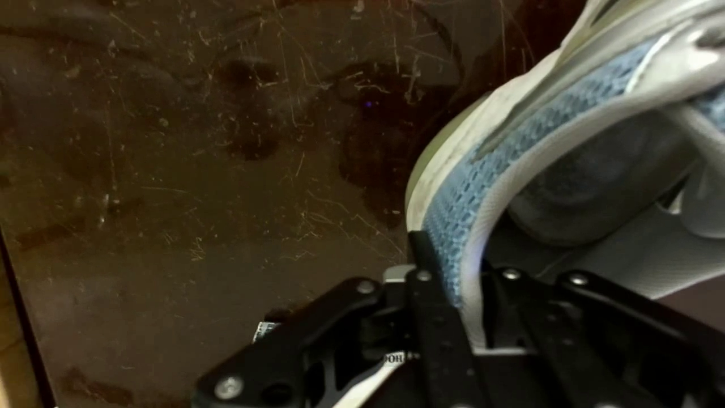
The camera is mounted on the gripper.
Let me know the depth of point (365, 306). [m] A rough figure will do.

about 0.11 metres

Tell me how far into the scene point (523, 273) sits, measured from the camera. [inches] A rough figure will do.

about 5 inches

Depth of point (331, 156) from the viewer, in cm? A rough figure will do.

about 25 centimetres

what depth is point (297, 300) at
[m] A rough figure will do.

about 0.27 metres

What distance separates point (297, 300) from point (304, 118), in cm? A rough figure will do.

about 12 centimetres

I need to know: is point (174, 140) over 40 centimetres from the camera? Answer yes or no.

no

